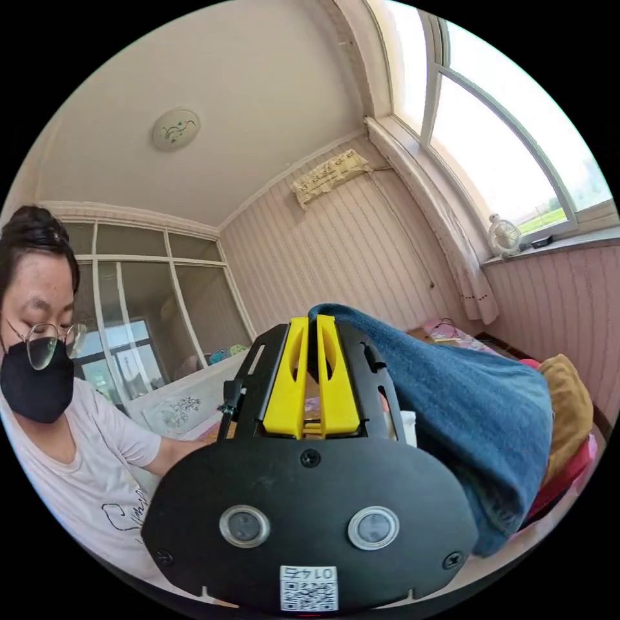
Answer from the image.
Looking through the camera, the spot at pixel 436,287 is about 166 cm away.
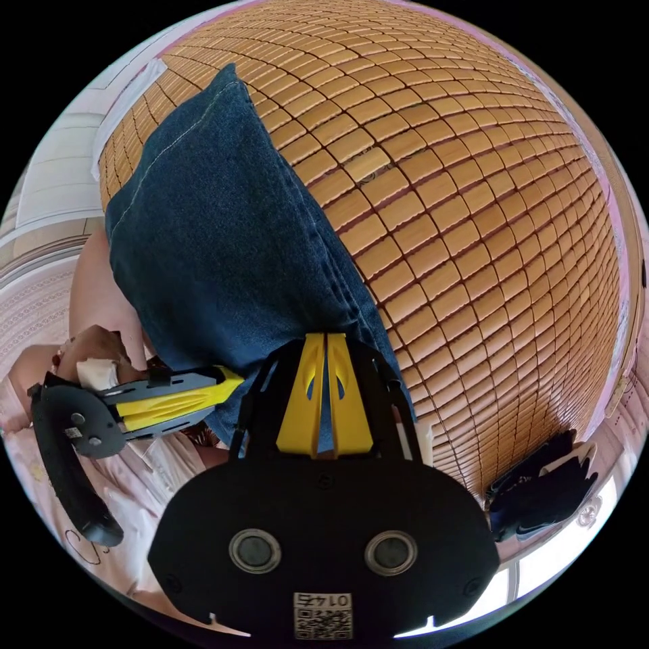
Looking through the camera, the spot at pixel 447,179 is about 11 cm away.
